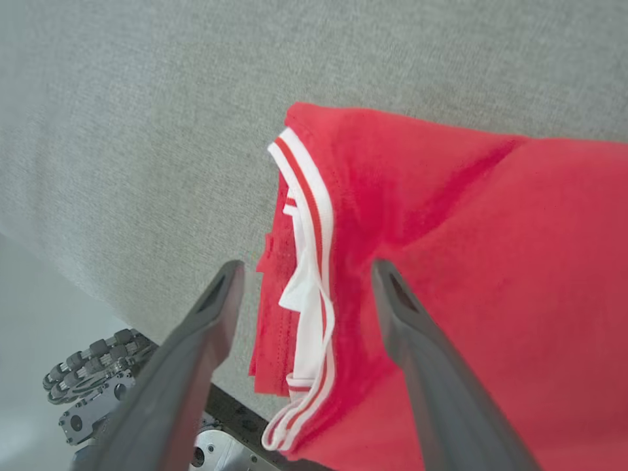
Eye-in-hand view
Operator: Tell me by how much the spot at pixel 97,175 is farther from the camera than the spot at pixel 474,214.
Robot: The spot at pixel 97,175 sits 9.6 cm further back.
Operator: The spot at pixel 51,34 — depth?
Robot: About 23.6 cm from the camera.
Operator: Which is farther out, the spot at pixel 430,89 or the spot at pixel 177,296?
Robot: It would be the spot at pixel 177,296.
Operator: what depth is the spot at pixel 178,225 at
Robot: Depth: 20.1 cm.
Operator: What's the z-distance of the spot at pixel 496,177 from the camera?
Robot: About 12.5 cm.
Operator: how far the spot at pixel 430,89 from the spot at pixel 97,175
Robot: Roughly 21.9 cm in a straight line.
Operator: How far does the spot at pixel 51,34 sit from the spot at pixel 496,177?
Robot: Estimated: 32.1 cm.
